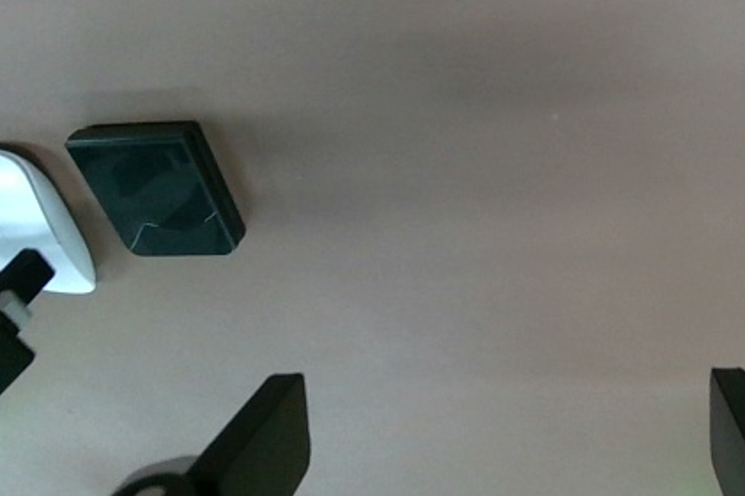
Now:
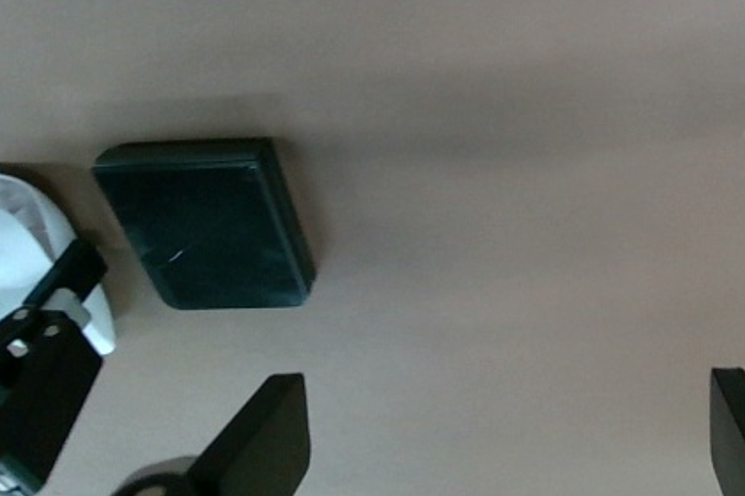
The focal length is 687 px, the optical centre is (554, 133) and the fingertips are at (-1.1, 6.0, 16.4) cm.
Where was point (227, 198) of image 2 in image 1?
[166, 169]
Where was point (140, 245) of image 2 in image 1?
[108, 207]
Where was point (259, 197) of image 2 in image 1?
[190, 168]
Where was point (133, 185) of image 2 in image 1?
[96, 158]
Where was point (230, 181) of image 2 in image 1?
[167, 154]
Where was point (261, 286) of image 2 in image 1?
[198, 238]
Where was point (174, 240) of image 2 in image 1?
[131, 203]
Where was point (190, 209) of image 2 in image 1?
[139, 177]
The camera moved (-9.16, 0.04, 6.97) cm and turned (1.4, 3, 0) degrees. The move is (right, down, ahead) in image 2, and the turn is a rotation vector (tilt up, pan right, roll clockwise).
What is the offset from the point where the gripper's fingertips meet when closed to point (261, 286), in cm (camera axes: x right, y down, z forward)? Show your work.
In image 1: (198, 238)
Lens distortion: small
Corrected for the turn = (198, 238) rotated by (-1.4, -3, 0) degrees = (149, 259)
Shift in x = 149 − 261 = -112 px
Pixels from centre = 149 − 554 = -405 px
Depth = (focal length × move right − pixels from centre × move ahead) ÷ shift = (687 × (-9.16) − (-405) × 6.97) ÷ (-112) = (-6292.92 − (-2822.85)) ÷ (-112) = -3470.07 ÷ (-112) = 31.0 cm
Right of the camera ≈ -13.4 cm
Down from the camera ≈ 6.9 cm
Offset = (right, down, depth) − fingertips = (-13.4, 6.9, 31.0) − (-1.1, 6.0, 16.4) = (-12.3, 0.9, 14.6) cm
Would closing now pinch that exact spot? no
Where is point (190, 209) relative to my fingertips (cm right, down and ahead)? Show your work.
In image 1: (139, 177)
Lens distortion: small
Corrected for the turn = (139, 177) rotated by (-1.4, -3, 0) degrees = (87, 196)
Shift in x = 87 − 190 = -103 px
Pixels from centre = 87 − 554 = -467 px
Depth = (focal length × move right − pixels from centre × move ahead) ÷ shift = (687 × (-9.16) − (-467) × 6.97) ÷ (-103) = (-6292.92 − (-3254.99)) ÷ (-103) = -3037.93 ÷ (-103) = 29.5 cm
Right of the camera ≈ -15.8 cm
Down from the camera ≈ 3.3 cm
Offset = (right, down, depth) − fingertips = (-15.8, 3.3, 29.5) − (-1.1, 6.0, 16.4) = (-14.7, -2.7, 13.1) cm
Would closing now pinch that exact spot? no
